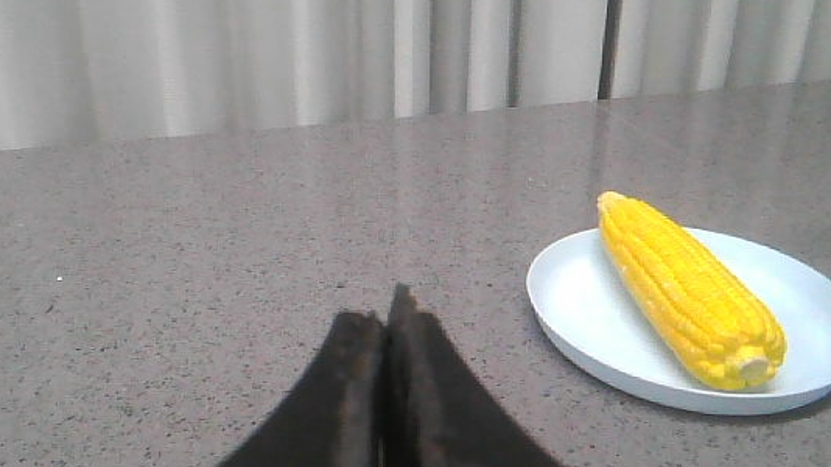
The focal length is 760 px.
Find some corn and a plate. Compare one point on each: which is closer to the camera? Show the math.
Corn: at (724, 335), depth ≈ 38.0 cm
Plate: at (593, 321), depth ≈ 45.4 cm
Comparison: 38.0 < 45.4
Closer: corn
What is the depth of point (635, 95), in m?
0.89
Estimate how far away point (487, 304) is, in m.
0.48
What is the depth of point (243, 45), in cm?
78.3
